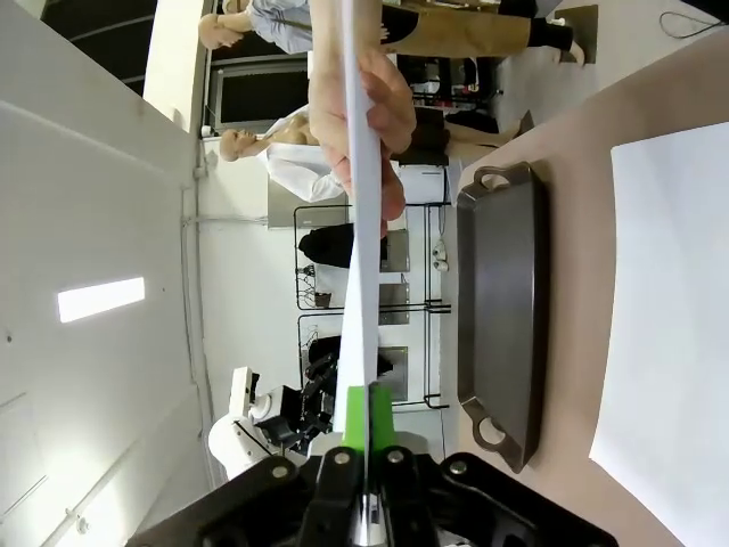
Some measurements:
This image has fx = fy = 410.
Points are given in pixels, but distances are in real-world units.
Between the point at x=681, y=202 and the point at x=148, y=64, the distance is 5.002 m.
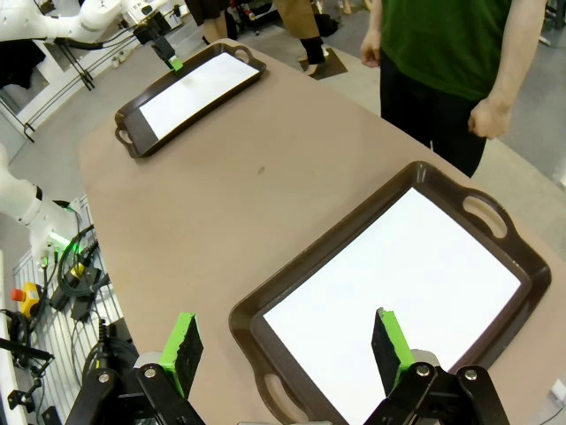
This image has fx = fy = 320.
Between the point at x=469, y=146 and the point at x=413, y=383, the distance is 0.832 m.
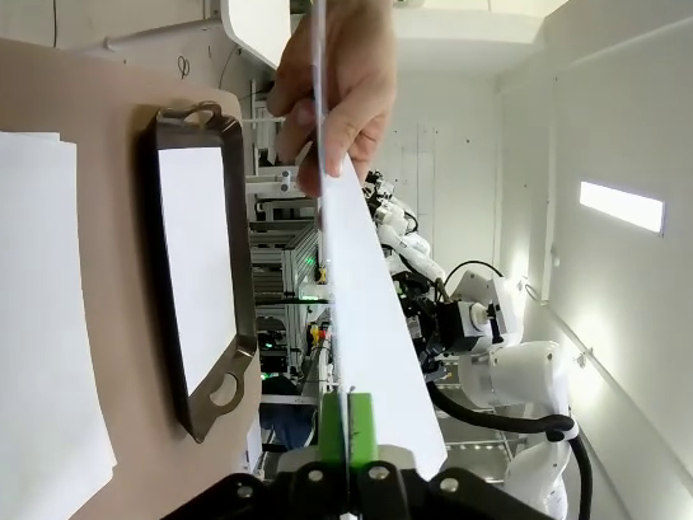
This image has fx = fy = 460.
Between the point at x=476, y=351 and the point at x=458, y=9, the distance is 4.500 m.
